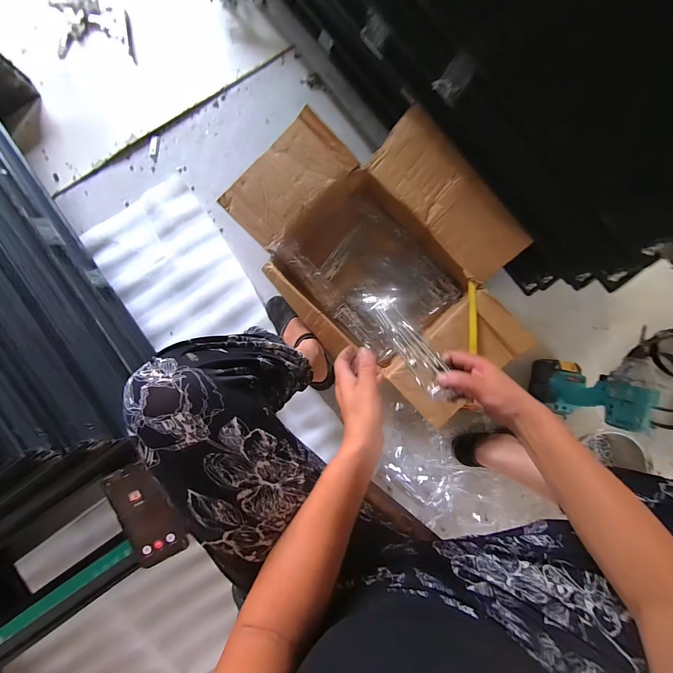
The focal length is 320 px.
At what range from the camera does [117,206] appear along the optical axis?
813 mm

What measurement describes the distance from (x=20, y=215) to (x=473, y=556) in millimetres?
911

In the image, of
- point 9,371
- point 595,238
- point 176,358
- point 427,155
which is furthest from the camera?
point 427,155

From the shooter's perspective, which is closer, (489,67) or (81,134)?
(489,67)

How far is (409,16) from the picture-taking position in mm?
469

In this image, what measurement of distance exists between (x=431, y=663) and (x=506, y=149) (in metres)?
0.831

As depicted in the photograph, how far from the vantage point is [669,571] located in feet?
0.969

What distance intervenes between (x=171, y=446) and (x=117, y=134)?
0.917m

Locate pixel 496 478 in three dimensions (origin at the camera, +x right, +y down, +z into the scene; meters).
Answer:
(0.352, 0.313, 0.702)

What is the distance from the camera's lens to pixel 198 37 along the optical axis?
836 mm

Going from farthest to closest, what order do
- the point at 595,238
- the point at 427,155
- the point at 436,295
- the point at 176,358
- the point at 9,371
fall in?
the point at 436,295, the point at 427,155, the point at 595,238, the point at 9,371, the point at 176,358

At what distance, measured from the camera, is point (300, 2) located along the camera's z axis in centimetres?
71.9

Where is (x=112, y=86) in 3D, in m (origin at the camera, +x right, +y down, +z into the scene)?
(-0.582, -0.651, 0.828)

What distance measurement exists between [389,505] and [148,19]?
1285 mm

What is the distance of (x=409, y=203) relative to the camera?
2.155 ft

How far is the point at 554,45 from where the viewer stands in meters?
0.337

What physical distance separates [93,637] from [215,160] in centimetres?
122.3

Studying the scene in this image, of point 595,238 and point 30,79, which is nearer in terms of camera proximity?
point 595,238

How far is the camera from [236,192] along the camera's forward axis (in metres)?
0.627

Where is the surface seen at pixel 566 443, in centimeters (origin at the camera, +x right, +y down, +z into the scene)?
(27.1, 12.5, 37.5)

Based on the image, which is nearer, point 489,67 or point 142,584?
point 489,67

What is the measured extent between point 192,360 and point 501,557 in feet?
1.558

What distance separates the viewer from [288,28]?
2.565 feet
